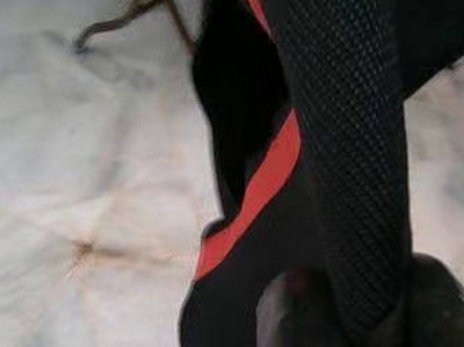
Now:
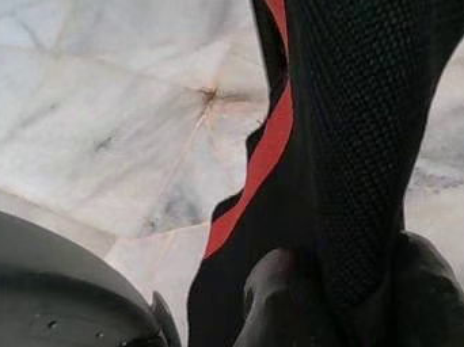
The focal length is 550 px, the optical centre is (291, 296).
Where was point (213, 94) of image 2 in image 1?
[89, 246]
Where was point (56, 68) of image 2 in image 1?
out of view
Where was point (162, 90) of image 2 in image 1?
[37, 236]
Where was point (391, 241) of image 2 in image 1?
on the gripper
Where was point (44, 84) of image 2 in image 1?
out of view
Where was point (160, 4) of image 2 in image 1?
[51, 155]
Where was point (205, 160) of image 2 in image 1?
[69, 312]
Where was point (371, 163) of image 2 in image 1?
on the gripper
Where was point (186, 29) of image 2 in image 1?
[72, 181]
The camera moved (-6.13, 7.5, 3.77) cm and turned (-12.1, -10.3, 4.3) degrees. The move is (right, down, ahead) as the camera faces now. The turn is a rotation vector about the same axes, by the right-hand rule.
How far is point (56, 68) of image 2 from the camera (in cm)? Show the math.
In image 1: out of view, so can't triangulate
Estimated depth: about 103.8 cm
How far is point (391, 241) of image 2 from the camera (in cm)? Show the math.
In image 1: it moves with the camera, so can't triangulate
Estimated depth: about 6.8 cm
